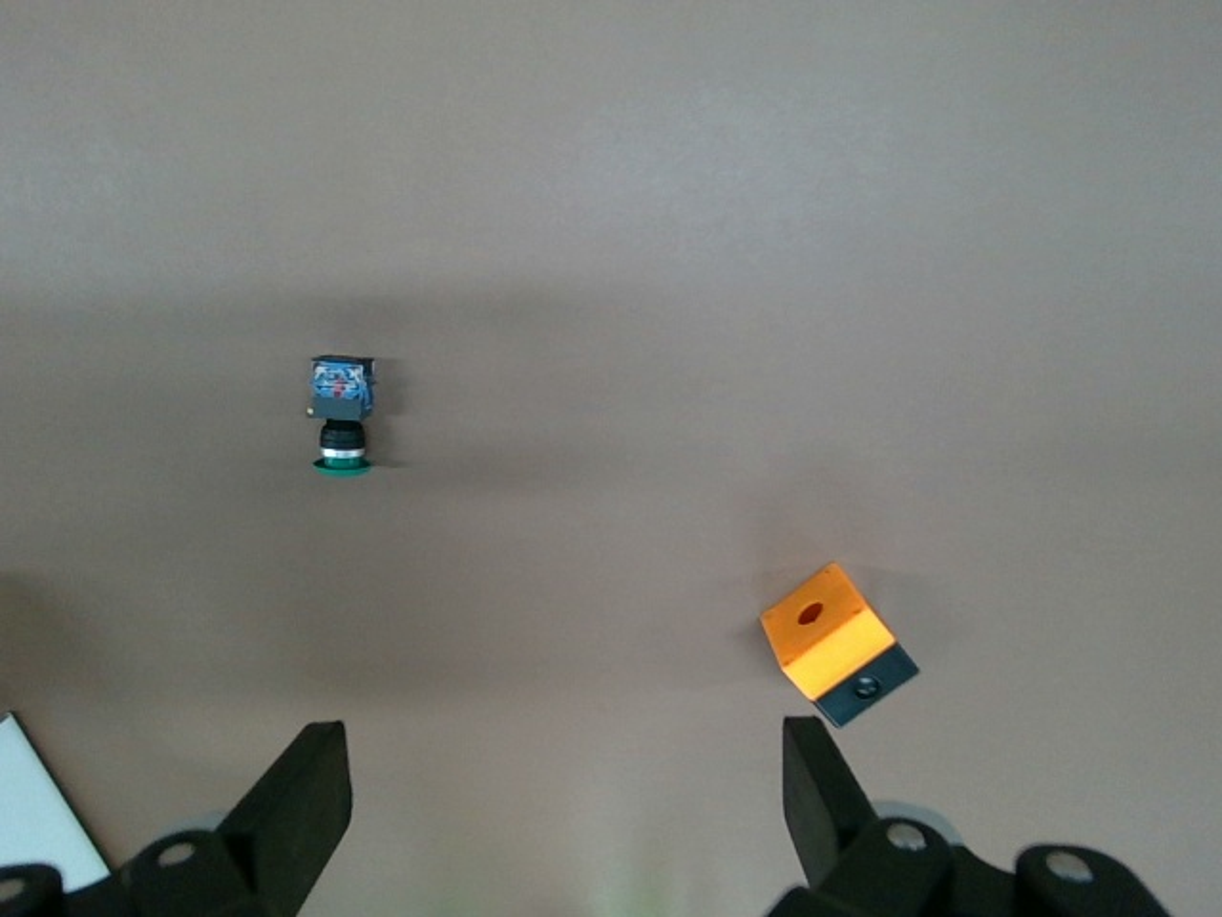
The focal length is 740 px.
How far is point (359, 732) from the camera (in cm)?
58.8
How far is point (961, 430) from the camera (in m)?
0.525
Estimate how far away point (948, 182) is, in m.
0.475
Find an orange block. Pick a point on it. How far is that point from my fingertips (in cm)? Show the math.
Where the fingertips would meet: at (566, 730), depth ≈ 16.4 cm
Orange block: at (835, 640), depth ≈ 49.1 cm
Forward = object depth − fingertip depth = 49.1 − 16.4 = 32.7 cm
Right of the fingertips ≈ 15.7 cm
Down from the fingertips ≈ 6.0 cm
Total distance = √(forward² + right² + down²) = √(32.7² + 15.7² + 6.0²) = 36.8 cm
